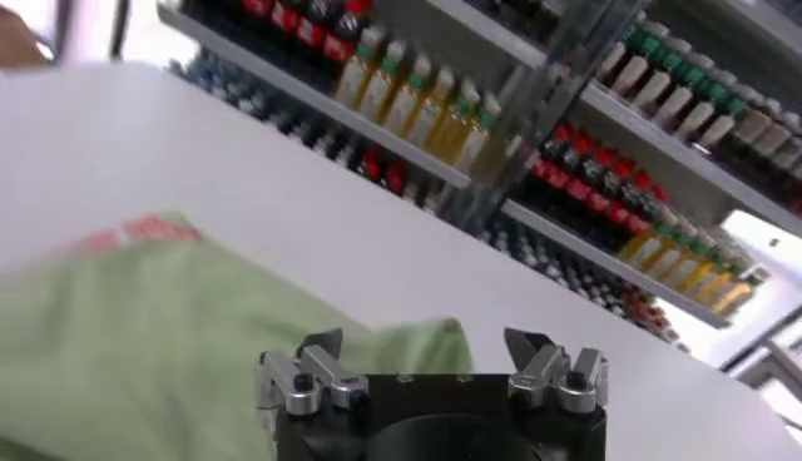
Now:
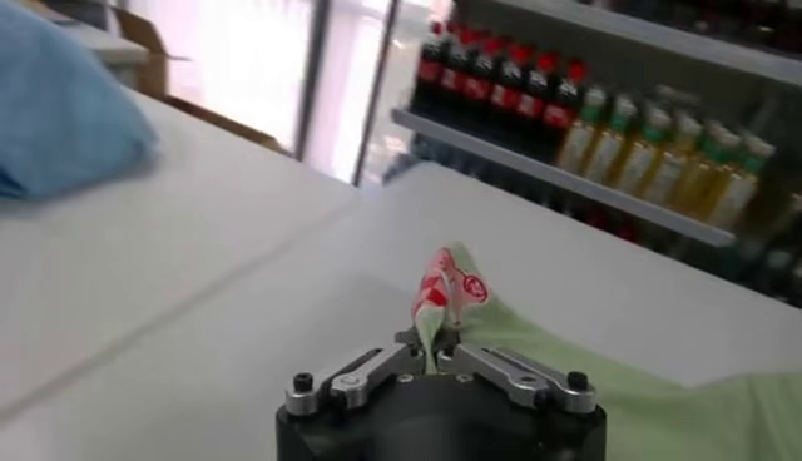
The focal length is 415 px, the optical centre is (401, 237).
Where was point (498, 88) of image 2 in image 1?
[278, 5]
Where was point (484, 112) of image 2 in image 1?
[264, 29]
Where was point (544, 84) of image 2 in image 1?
[323, 11]
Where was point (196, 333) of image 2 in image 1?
out of view
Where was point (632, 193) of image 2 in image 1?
[398, 134]
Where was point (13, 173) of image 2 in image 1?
out of view
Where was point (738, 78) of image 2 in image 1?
[495, 46]
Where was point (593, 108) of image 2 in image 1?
[367, 46]
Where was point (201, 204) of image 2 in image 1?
out of view
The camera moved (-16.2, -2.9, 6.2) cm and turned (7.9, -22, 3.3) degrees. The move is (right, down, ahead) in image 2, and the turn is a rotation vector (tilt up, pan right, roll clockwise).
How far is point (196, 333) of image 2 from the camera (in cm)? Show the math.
Same point in image 1: out of view, so can't triangulate
Estimated depth ≈ 25.6 cm
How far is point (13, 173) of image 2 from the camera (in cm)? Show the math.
Same point in image 1: out of view, so can't triangulate
Estimated depth ≈ 30.4 cm
